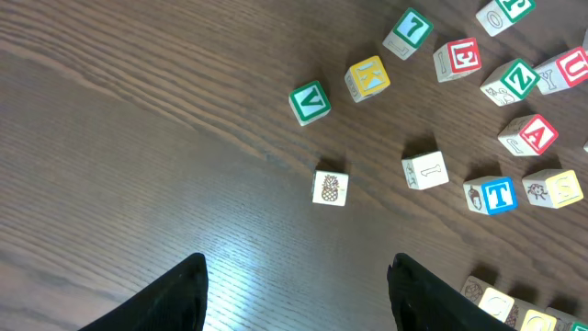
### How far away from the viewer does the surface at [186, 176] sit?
303 mm

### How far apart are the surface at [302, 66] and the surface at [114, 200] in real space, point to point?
236 mm

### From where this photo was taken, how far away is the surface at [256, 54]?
305 mm

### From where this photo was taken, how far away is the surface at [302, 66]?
306 mm

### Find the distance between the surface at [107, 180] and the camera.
301 mm

